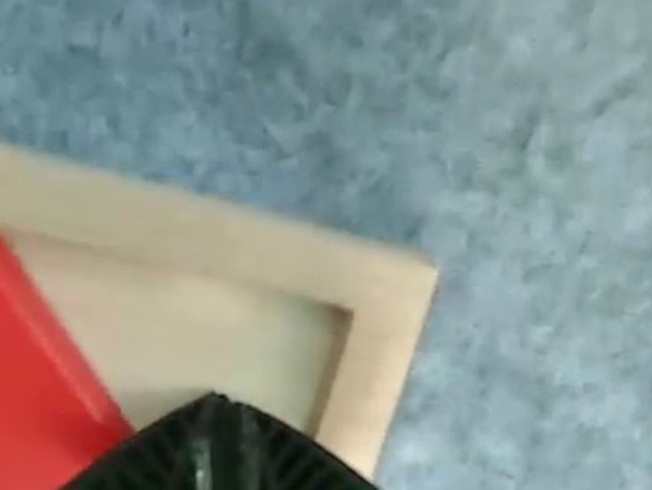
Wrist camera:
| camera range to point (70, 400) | 11cm |
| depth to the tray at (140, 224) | 10cm |
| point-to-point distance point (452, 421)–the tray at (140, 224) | 6cm |
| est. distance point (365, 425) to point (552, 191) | 4cm |
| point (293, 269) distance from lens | 11cm |
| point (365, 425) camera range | 11cm |
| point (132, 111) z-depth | 11cm |
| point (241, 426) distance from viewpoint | 11cm |
